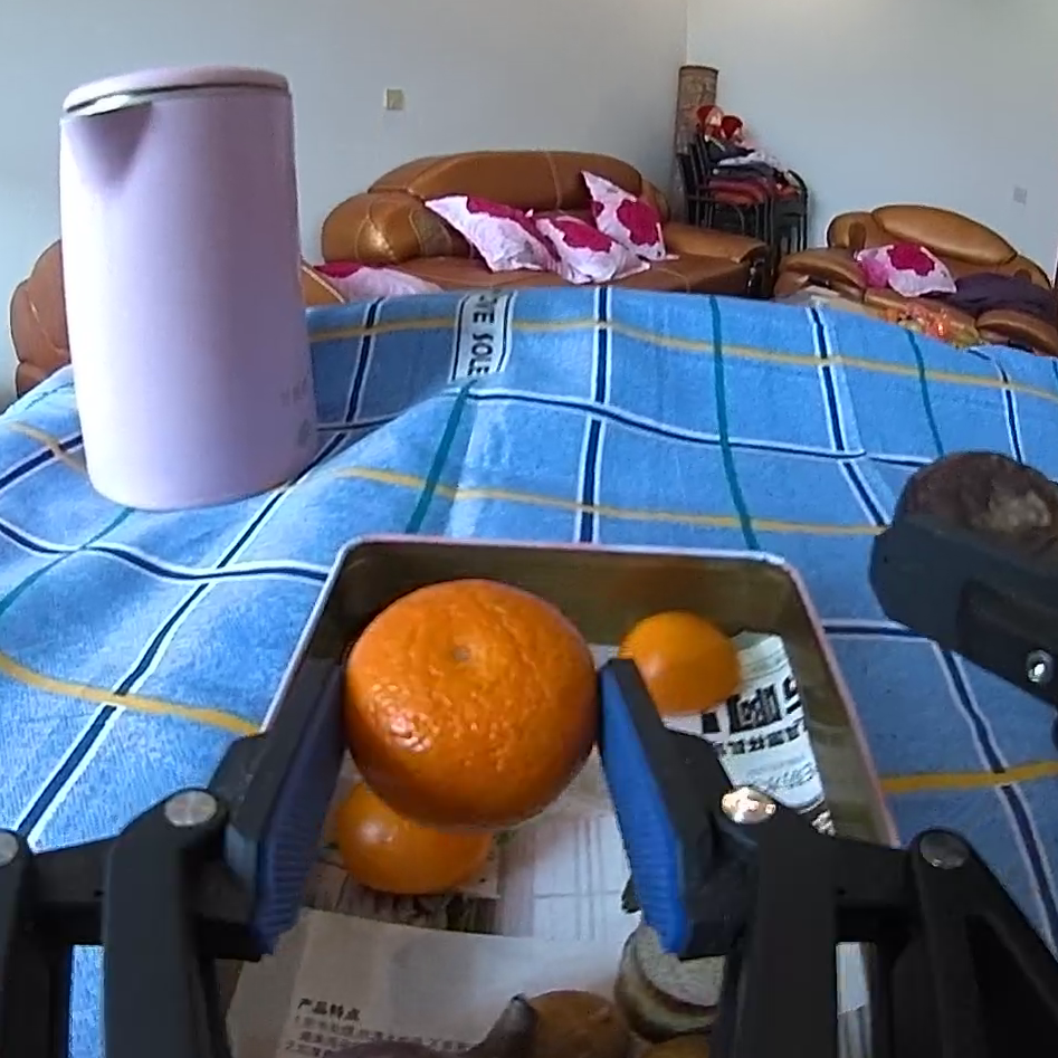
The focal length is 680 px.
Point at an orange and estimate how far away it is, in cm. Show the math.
Position in the image: (467, 679)
Opposite edges: (345, 704), (597, 704)
Apparent size = 597 - 345 = 252 px
True size ~ 4.1 cm
Distance from the camera = focal length * true size / apparent size = 680 * 4.1 / 252 = 11.1 cm
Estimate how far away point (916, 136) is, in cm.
295.0
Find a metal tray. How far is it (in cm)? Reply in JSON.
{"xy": [603, 589], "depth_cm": 22.3}
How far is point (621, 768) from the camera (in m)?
0.096
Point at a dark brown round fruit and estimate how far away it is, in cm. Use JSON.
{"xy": [579, 1042], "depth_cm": 10.4}
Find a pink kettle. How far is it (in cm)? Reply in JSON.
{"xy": [188, 336], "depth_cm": 29.0}
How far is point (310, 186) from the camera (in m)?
2.285
